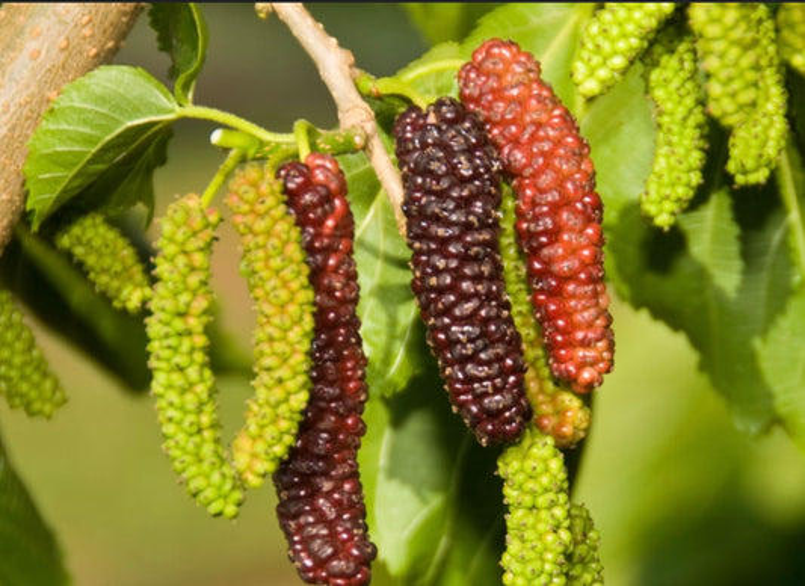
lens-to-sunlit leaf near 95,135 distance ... 37.3 cm.
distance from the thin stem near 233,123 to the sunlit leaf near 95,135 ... 3.1 cm.
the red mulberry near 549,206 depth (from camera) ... 33.9 cm.
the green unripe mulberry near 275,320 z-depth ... 33.3 cm.
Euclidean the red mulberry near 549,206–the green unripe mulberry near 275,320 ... 5.7 cm.
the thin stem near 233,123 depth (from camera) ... 36.5 cm.
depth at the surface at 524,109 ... 34.8 cm.
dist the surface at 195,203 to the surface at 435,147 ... 4.8 cm.
